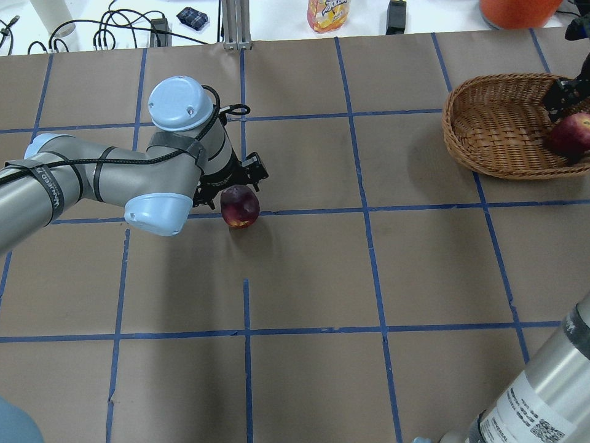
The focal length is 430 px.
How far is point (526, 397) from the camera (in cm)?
40.5
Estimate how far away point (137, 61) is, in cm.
108.1
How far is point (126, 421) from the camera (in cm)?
73.7
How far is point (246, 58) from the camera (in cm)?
104.6
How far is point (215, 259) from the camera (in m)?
0.844
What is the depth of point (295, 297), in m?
0.807
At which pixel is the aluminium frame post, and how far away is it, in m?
(236, 26), 1.001 m
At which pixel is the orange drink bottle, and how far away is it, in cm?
(322, 16), 114.2 cm
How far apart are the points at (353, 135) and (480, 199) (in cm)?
28.8
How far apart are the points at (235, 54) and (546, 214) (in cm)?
76.0
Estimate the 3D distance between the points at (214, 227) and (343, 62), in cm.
52.5
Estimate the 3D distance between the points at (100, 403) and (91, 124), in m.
0.605
